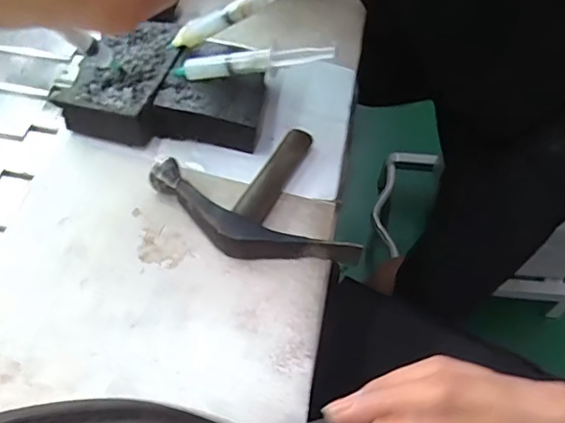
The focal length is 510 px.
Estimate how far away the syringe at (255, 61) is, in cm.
41.3
